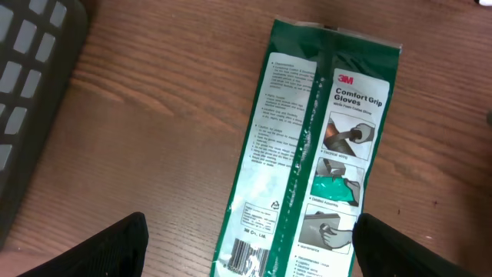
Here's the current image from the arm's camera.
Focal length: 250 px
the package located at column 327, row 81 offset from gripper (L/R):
8.1 centimetres right
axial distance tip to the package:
18.4 centimetres
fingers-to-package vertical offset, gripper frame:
1.3 centimetres up
